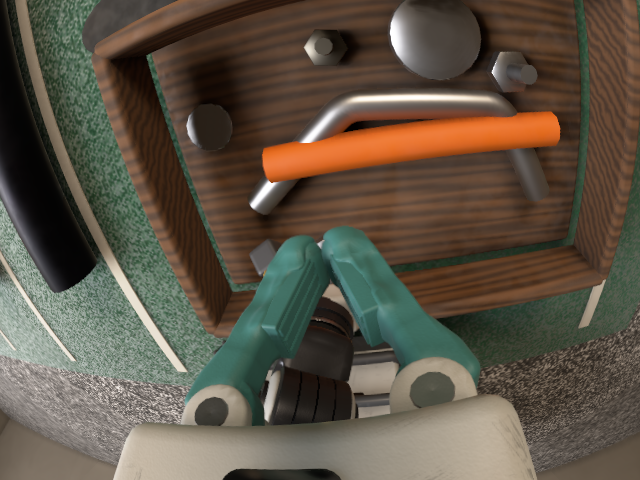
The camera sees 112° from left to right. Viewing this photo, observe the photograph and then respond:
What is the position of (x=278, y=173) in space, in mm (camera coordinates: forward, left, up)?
(358, 46, 74)

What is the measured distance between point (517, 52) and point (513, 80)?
0.037 m

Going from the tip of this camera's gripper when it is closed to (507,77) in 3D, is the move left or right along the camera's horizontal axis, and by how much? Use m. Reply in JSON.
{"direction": "right", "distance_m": 0.209}

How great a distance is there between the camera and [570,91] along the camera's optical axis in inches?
12.11

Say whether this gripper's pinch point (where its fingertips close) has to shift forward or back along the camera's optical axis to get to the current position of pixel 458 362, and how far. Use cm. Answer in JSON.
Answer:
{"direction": "back", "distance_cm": 5.9}

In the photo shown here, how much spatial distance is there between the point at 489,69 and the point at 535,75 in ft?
0.195

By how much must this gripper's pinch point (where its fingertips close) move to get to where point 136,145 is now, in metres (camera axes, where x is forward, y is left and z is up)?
(0.167, 0.190, 0.102)

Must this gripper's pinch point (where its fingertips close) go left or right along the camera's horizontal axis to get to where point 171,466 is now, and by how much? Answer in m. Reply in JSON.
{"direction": "left", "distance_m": 0.027}

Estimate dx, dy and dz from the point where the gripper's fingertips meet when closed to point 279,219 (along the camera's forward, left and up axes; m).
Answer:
(0.321, 0.057, 0.033)

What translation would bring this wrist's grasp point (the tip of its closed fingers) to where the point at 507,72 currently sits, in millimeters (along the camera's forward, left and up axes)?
(167, -205, 191)

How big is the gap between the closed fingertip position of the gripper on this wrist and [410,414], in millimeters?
83

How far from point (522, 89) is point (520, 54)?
0.042 m

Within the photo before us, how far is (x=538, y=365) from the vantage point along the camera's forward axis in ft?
2.017

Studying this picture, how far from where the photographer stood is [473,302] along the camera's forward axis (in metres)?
0.356

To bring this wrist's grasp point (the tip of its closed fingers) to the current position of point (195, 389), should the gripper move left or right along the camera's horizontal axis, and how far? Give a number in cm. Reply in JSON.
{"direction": "left", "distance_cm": 3.5}

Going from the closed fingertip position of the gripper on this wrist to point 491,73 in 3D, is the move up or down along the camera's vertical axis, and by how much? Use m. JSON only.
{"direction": "up", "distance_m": 0.192}

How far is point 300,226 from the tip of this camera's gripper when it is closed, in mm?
326

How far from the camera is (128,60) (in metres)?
0.271

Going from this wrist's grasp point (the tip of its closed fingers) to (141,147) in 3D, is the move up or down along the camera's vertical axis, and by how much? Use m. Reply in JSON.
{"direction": "up", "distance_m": 0.101}

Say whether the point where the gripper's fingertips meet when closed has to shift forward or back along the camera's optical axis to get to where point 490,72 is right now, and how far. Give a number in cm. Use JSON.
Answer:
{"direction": "forward", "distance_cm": 17.9}
